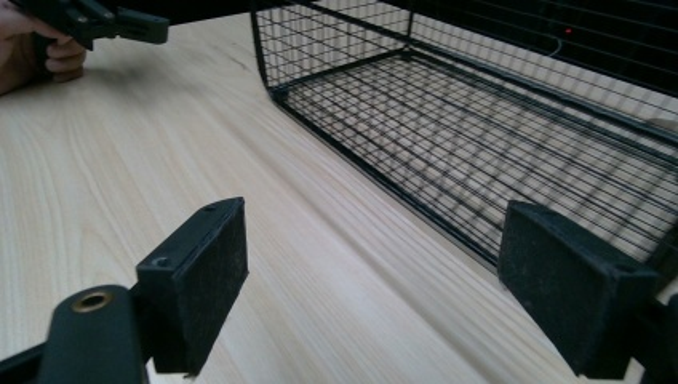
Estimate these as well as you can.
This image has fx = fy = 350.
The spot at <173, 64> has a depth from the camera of 40.2 cm.
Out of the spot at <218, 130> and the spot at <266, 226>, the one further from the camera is the spot at <218, 130>.
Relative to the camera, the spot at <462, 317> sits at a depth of 17.8 cm.
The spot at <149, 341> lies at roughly 6.4 cm from the camera.
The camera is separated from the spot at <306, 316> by 17.7 cm.
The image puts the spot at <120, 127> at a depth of 30.3 cm.
